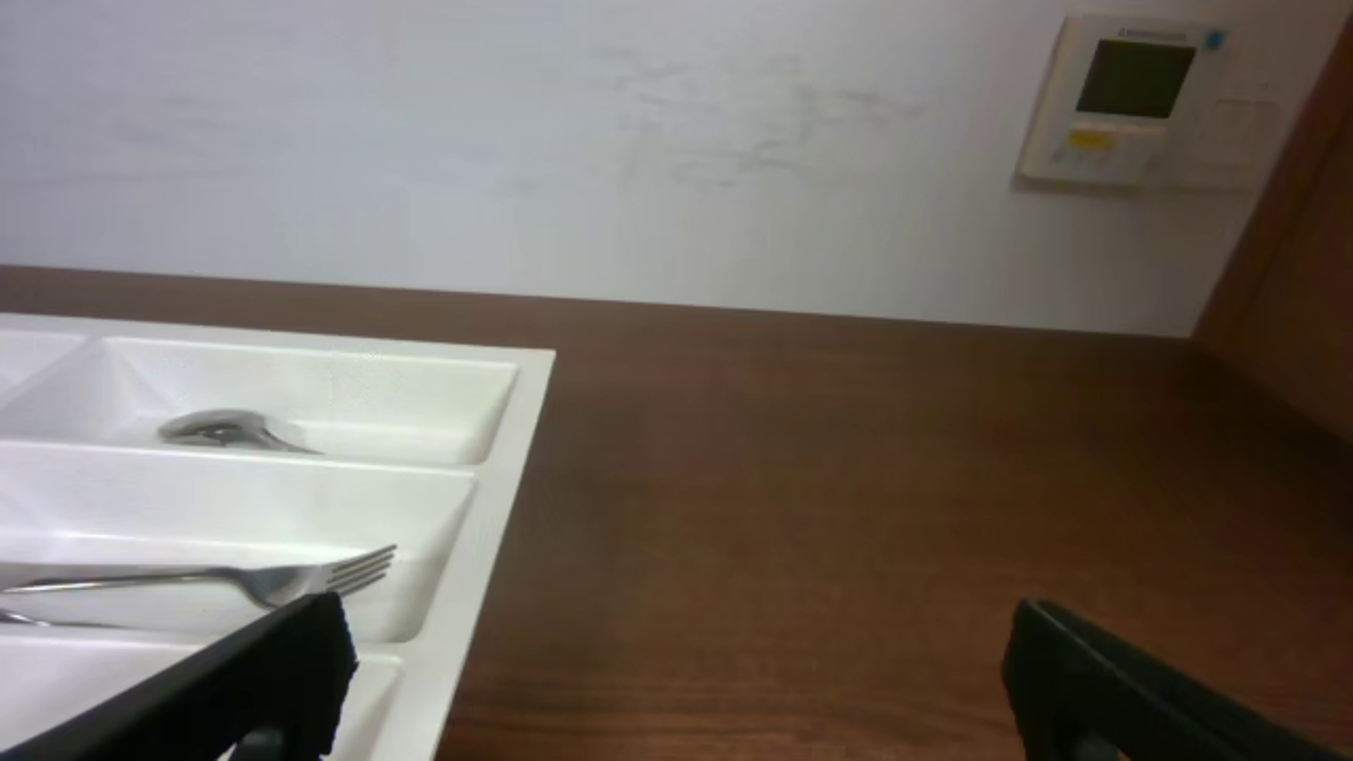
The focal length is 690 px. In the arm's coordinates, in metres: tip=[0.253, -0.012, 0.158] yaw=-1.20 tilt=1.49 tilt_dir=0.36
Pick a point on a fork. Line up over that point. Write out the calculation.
Fork: pixel (275, 584)
Where the gripper would land: below the image
Offset right in the image ≈ -0.164 m
Offset up in the image ≈ 0.155 m
Image right, in the arm's axes = (cos(yaw), sin(yaw)) = (cos(-1.20), sin(-1.20)) = (0.362, -0.932)
Image up, in the arm's axes = (-sin(yaw), cos(yaw)) = (0.932, 0.362)
Move = offset right × image right + offset up × image up = -0.164 × (0.362, -0.932) + 0.155 × (0.932, 0.362) = (0.085, 0.209) m
Goal = tip + move = (0.253, -0.012) + (0.085, 0.209) = (0.338, 0.197) m
Distance to move = √(0.085² + 0.209²) = 0.226 m
Lined up before the move (within 0.02 m)? 0.226 ≥ 0.02, so no
